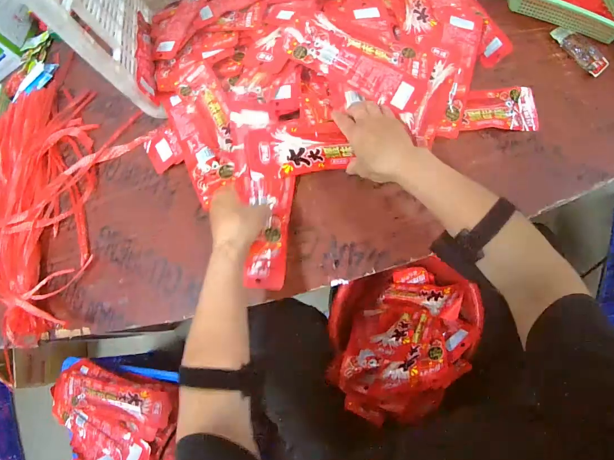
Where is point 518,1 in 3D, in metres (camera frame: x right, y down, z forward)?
(0.418, -0.412, 0.448)

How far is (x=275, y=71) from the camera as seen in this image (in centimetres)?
48.0

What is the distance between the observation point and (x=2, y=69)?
0.756 meters

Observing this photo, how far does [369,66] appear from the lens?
0.460 metres

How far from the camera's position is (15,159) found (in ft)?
1.847

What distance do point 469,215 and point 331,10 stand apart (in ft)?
1.297

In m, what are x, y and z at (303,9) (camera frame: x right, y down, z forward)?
(0.004, -0.359, 0.479)

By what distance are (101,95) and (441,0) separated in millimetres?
705

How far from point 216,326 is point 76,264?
14.71 inches

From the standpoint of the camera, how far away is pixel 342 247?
1.495 feet

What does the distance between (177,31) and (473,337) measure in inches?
27.89

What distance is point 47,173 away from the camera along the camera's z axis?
575 mm

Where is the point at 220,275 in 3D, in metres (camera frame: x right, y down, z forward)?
(-0.088, 0.048, 0.345)

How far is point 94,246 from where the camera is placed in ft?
1.697

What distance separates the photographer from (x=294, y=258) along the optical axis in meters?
0.464

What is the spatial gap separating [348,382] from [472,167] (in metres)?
0.344

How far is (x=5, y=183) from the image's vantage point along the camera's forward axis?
55.0cm
